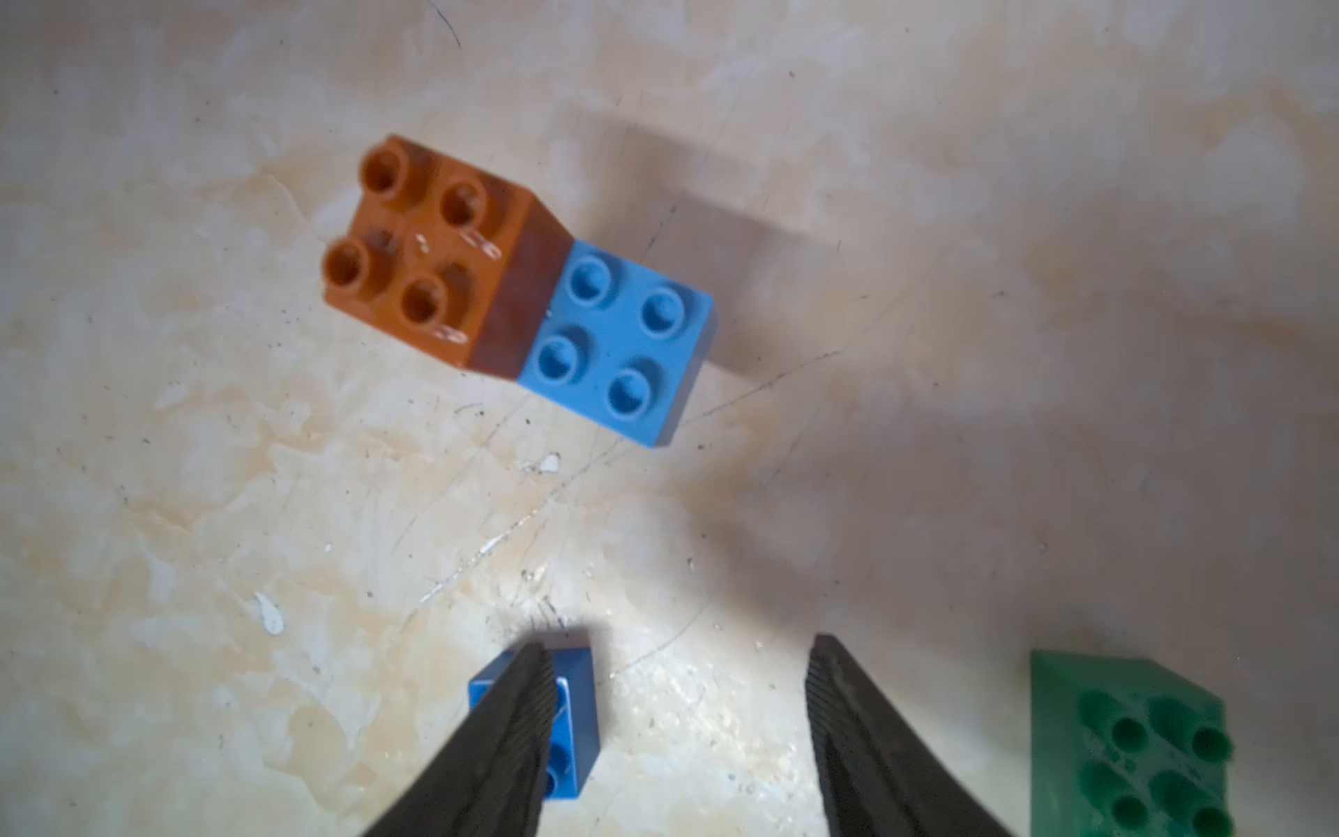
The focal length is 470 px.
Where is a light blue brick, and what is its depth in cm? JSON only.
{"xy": [621, 347], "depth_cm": 9.6}
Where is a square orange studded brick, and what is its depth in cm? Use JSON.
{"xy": [443, 268], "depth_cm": 8.1}
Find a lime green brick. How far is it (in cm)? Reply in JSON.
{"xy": [1132, 745], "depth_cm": 11.2}
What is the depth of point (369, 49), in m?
0.18
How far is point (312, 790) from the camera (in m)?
0.17
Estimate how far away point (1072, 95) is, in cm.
14.2
